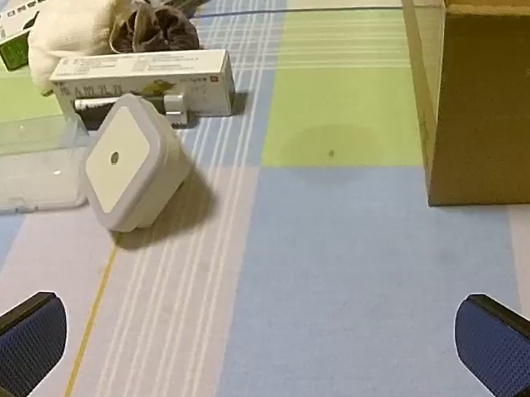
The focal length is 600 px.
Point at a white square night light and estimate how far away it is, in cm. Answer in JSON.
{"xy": [132, 163], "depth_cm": 32.1}
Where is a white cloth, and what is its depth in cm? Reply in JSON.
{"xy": [80, 40], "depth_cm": 42.8}
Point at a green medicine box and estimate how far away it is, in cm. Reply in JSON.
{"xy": [21, 32], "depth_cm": 46.9}
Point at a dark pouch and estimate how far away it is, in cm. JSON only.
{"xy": [160, 32], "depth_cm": 41.6}
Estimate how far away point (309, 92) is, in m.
0.412
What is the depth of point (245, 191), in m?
0.356
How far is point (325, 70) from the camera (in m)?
0.428
